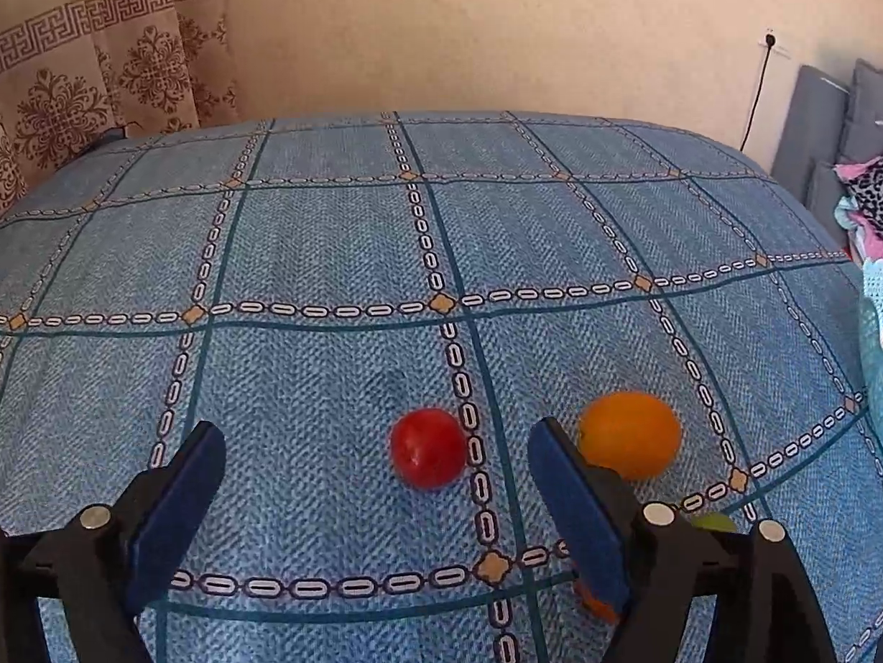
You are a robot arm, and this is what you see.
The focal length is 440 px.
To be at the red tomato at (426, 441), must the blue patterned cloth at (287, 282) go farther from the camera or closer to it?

Closer

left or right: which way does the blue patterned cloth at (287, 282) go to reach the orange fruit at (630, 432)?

Right

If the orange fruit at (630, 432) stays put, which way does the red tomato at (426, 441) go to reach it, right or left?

Right

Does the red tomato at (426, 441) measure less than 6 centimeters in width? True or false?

True

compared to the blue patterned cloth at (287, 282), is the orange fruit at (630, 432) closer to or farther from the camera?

Closer

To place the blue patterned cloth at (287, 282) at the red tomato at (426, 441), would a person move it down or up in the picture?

Down

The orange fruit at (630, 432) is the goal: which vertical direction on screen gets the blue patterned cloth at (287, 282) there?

Down

